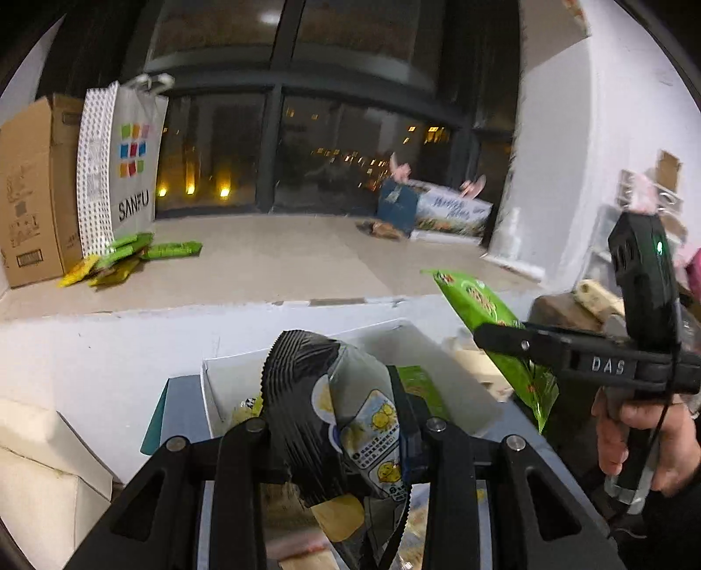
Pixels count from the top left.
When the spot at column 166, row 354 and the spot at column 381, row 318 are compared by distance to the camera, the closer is the spot at column 166, row 354.
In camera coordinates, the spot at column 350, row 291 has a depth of 43 centimetres.
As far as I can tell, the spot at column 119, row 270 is 35 centimetres from the camera.
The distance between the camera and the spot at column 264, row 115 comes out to 64 centimetres.
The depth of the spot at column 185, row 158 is 64 centimetres.
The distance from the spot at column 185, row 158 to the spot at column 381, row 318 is 76 centimetres.
